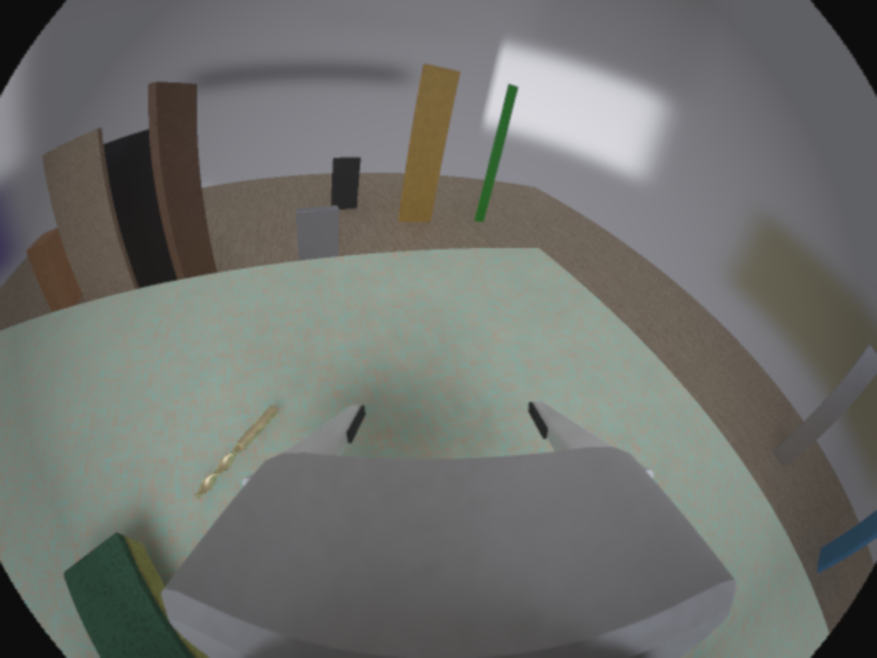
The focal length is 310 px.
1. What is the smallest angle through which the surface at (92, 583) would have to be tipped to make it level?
Approx. 0 degrees.
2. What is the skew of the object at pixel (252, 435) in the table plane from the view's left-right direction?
Approx. 67 degrees.
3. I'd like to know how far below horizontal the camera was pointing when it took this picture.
Approx. 40 degrees.
